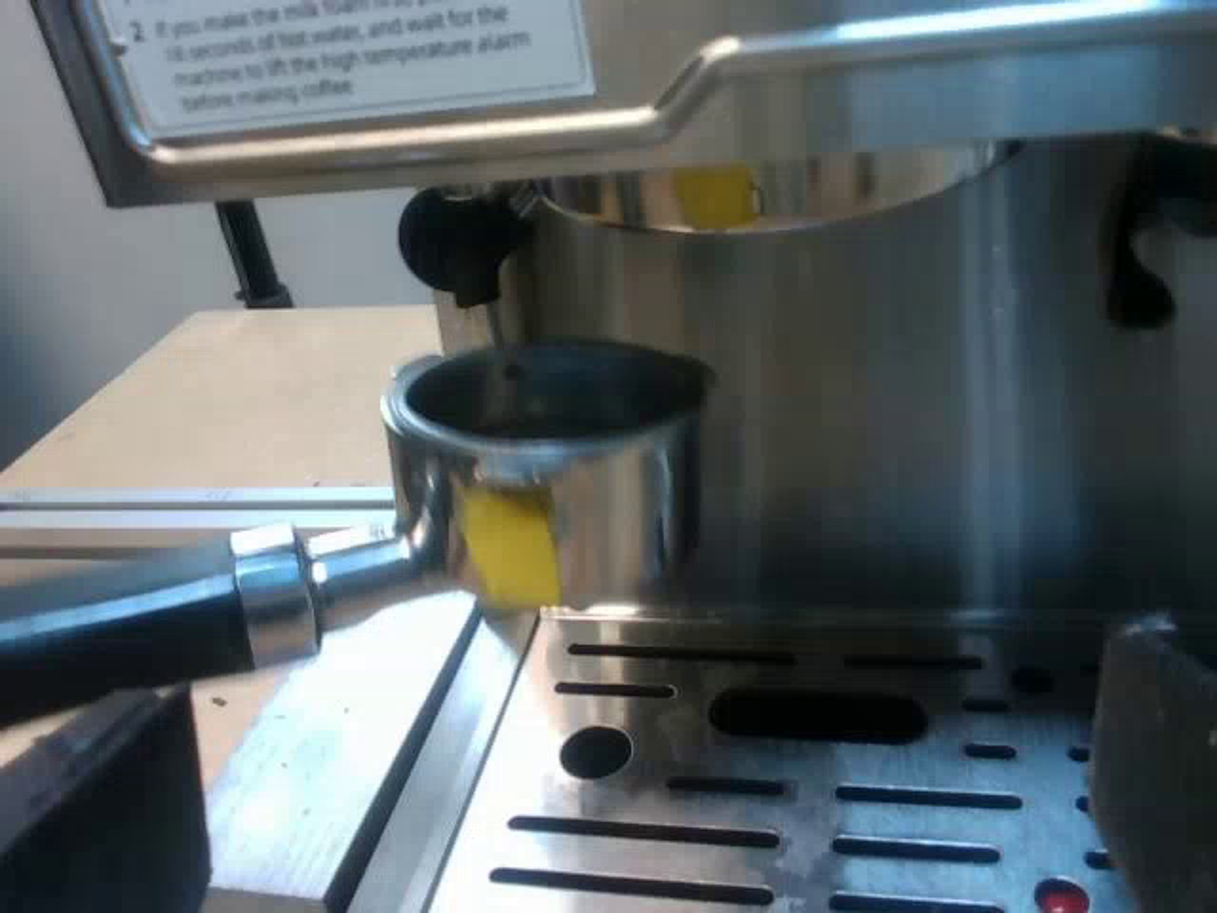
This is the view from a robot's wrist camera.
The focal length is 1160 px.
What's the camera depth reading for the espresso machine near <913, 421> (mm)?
299
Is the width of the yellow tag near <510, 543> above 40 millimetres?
No
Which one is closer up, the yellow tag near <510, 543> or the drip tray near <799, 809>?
yellow tag
